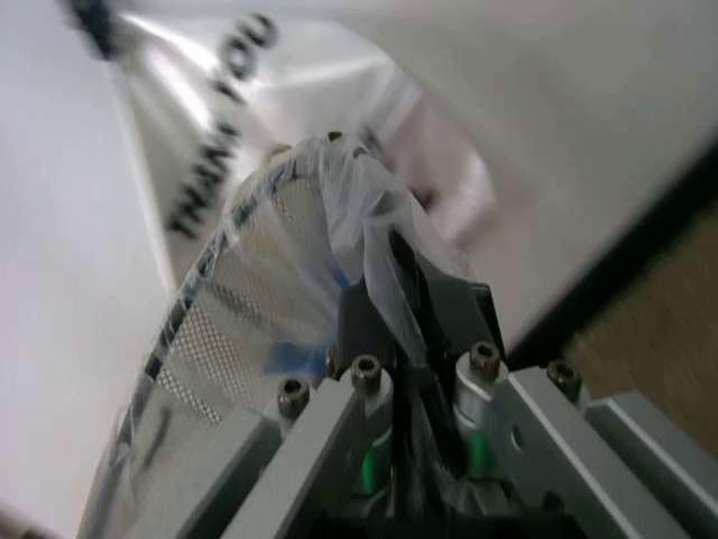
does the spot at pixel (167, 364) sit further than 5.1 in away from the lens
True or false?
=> True.
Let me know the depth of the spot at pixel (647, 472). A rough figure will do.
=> Estimated at 7 cm.
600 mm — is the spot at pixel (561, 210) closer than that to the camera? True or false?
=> True.
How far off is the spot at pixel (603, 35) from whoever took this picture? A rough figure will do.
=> About 33 cm.
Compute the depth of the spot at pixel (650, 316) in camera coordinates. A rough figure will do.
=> Roughly 39 cm from the viewpoint.
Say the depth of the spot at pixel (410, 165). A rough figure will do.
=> Looks like 36 cm.
